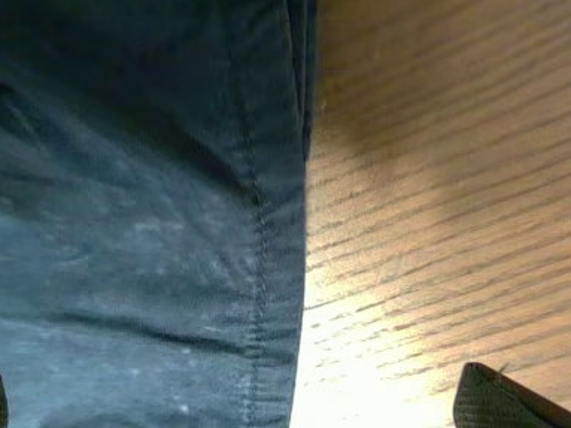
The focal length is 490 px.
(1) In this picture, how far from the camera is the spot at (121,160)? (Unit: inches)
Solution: The spot at (121,160) sits about 5 inches away.
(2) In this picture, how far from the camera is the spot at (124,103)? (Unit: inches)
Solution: The spot at (124,103) sits about 4 inches away.
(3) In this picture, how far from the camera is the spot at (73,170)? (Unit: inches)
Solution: The spot at (73,170) sits about 5 inches away.
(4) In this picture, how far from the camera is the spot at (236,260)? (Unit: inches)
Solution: The spot at (236,260) sits about 5 inches away.
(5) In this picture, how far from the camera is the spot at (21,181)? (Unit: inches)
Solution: The spot at (21,181) sits about 5 inches away.
